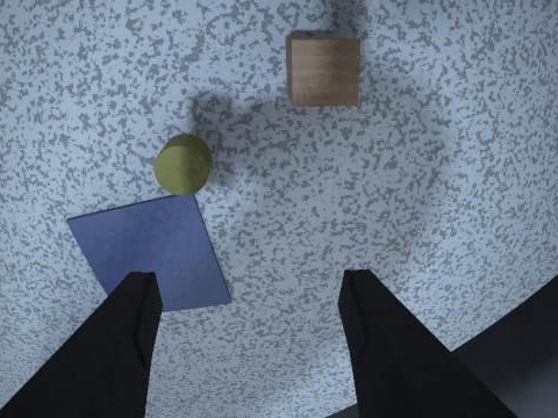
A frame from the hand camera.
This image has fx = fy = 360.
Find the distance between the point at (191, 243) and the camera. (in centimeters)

24.1 cm

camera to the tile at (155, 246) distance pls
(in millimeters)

241 mm

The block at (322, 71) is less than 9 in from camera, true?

yes

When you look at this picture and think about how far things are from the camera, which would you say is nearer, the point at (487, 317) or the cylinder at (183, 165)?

the cylinder at (183, 165)

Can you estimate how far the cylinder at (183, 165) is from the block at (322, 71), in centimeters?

9.1 cm

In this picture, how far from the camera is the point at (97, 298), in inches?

10.6 in

